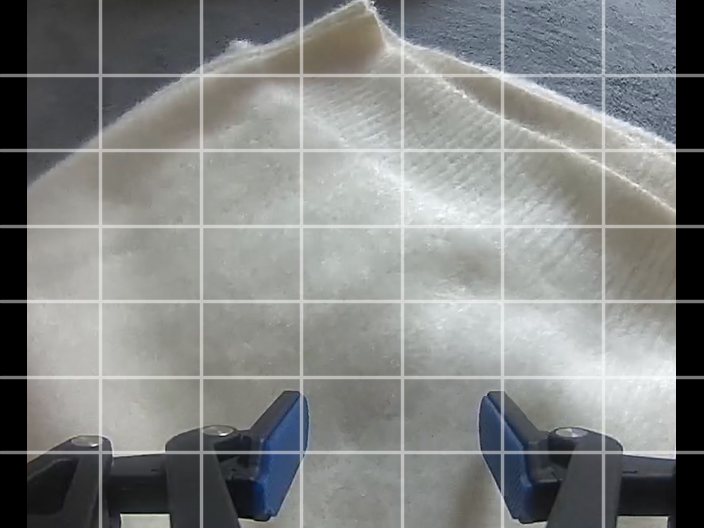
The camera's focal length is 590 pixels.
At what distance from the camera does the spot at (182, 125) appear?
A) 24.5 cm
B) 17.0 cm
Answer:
A
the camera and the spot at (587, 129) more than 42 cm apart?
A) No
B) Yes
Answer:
A
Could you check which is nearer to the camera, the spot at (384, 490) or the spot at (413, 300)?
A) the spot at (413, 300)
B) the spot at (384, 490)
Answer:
B
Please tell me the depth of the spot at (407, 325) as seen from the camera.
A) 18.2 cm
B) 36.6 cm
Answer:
A
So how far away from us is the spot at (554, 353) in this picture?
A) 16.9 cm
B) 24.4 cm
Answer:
A
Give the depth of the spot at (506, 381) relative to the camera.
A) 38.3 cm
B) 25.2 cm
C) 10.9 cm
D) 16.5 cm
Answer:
D
